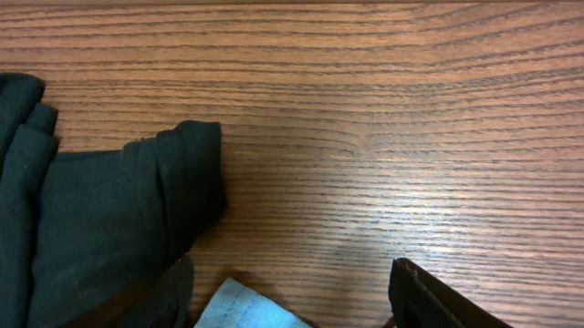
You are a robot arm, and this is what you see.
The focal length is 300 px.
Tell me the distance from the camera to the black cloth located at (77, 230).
Roughly 138 millimetres
